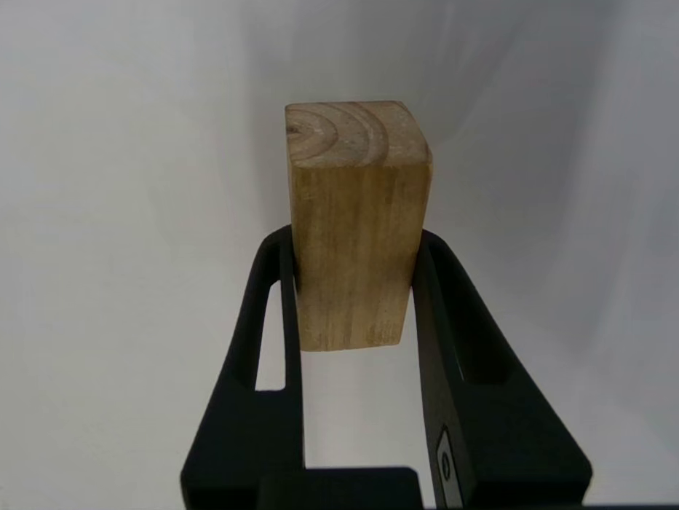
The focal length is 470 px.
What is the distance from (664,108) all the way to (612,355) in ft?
0.300

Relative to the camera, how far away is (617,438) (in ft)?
0.659

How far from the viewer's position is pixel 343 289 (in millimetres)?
114

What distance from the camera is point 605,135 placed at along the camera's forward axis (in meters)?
0.127

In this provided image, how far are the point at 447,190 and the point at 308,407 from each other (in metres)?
0.117

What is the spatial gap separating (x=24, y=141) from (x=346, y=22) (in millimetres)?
104

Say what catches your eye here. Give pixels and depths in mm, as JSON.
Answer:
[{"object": "arched building block", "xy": [356, 212], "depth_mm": 101}]

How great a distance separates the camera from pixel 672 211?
0.138m

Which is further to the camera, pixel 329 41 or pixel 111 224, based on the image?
pixel 111 224

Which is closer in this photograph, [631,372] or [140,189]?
[140,189]

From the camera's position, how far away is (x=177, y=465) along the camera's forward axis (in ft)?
0.796

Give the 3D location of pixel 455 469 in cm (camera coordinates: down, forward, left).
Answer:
(3.3, 7.1, -1.8)

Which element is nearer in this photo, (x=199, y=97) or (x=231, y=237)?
(x=199, y=97)

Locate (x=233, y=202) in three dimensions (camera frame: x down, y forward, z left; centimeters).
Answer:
(-1.6, 14.7, 3.4)

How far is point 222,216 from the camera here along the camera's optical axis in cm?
15.0

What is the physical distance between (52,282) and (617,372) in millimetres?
216

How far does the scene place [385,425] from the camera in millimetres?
207

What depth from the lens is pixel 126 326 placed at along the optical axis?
0.184 m
